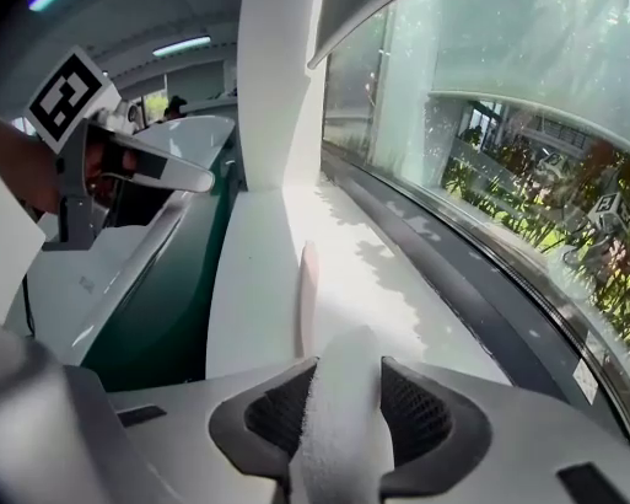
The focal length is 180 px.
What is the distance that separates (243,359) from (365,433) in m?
0.124

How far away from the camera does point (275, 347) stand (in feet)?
0.543

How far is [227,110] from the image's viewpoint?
3.533 feet

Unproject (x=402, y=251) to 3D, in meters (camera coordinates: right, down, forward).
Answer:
(0.140, -0.002, 0.278)

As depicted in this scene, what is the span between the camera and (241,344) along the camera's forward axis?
167 millimetres

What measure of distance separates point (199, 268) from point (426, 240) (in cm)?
30.4

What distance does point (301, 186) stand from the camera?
0.536 meters

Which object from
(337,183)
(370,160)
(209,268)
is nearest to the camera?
(209,268)

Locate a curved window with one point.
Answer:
(540,194)

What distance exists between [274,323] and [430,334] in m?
0.167

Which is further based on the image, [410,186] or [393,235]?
[410,186]

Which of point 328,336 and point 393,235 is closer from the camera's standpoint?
point 328,336

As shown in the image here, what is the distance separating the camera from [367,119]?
65.3 cm

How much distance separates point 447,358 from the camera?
0.455 feet

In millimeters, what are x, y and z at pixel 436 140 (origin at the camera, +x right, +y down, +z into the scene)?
(335, -329, 424)

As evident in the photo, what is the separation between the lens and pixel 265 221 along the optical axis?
1.193 feet

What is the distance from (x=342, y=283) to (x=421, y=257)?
0.120 metres

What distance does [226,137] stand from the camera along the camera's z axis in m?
0.523

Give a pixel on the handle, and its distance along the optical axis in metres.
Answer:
[307, 299], 0.212 metres
